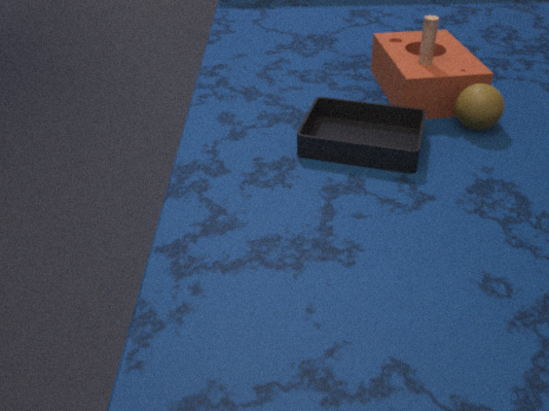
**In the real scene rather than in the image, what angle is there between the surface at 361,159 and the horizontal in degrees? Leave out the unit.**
90

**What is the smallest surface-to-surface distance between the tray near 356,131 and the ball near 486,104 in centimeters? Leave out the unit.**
3.2

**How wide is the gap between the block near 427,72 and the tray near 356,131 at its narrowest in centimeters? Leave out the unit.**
1.2

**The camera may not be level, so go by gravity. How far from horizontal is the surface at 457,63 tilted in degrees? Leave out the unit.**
0

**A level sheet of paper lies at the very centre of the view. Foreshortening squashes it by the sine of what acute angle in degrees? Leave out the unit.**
39

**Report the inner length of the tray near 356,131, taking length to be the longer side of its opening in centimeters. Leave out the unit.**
9.9

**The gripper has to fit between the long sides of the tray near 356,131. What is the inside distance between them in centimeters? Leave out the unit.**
7.0

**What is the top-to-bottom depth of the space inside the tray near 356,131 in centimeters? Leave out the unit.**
2.0

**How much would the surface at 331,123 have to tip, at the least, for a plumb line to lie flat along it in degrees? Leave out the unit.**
90

